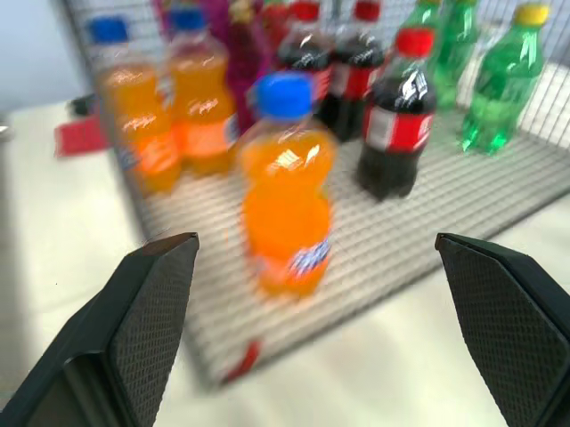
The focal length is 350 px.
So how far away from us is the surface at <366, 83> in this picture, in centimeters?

approximately 38.9 centimeters

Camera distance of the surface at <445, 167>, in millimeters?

approximately 408 millimeters

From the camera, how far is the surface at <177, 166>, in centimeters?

approximately 36.8 centimeters

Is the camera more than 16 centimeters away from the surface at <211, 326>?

yes

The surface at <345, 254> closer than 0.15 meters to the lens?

no

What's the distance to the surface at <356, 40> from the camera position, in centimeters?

approximately 37.4 centimeters

